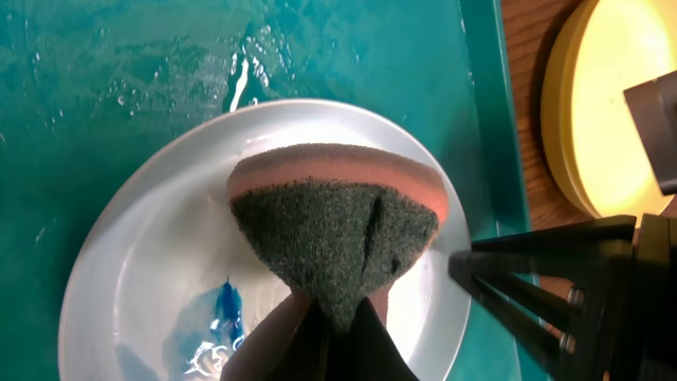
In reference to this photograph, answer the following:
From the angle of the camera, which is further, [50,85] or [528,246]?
[528,246]

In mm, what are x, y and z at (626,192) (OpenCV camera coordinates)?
(239, 0, 284)

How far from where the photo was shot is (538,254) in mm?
151

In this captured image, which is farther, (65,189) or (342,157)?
(65,189)

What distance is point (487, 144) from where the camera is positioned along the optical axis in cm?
21.2

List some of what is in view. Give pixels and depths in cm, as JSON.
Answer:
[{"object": "pink-and-green scouring sponge", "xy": [333, 227], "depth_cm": 8.3}]

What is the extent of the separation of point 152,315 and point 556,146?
254 millimetres

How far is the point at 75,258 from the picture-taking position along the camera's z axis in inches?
5.12

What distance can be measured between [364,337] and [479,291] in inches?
4.80

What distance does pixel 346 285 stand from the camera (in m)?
0.084

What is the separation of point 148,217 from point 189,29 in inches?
3.07

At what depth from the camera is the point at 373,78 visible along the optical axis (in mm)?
175

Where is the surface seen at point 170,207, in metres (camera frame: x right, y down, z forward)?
(-0.070, 0.007, 0.141)

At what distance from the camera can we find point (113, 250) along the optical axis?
13.4 cm

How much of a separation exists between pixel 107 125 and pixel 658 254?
0.699 ft

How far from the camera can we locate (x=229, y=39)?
145 mm

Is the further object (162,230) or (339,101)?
(339,101)

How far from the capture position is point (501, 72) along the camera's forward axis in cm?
19.8
